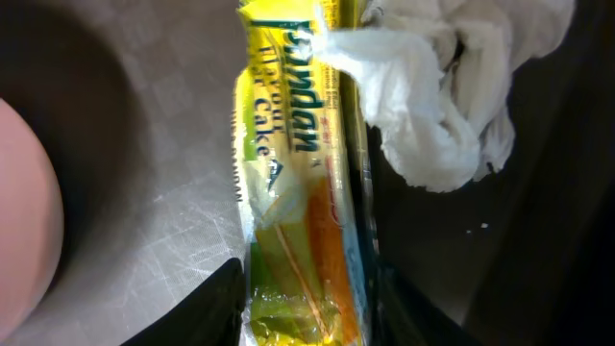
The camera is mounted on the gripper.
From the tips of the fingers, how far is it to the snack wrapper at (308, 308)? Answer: 0.6 in
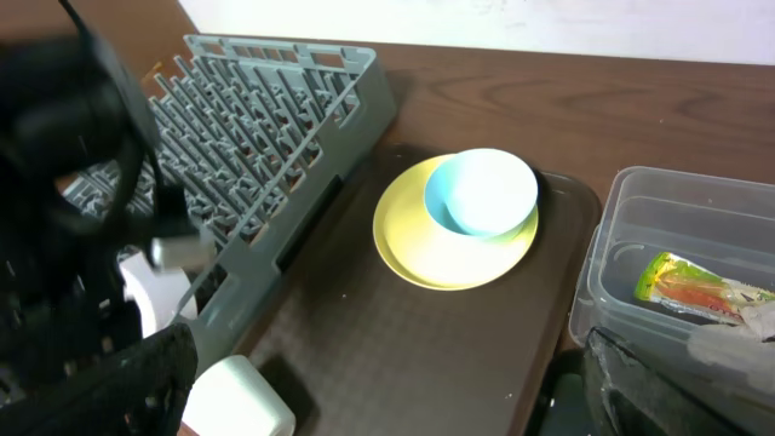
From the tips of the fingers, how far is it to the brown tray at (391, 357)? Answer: 12.5 in
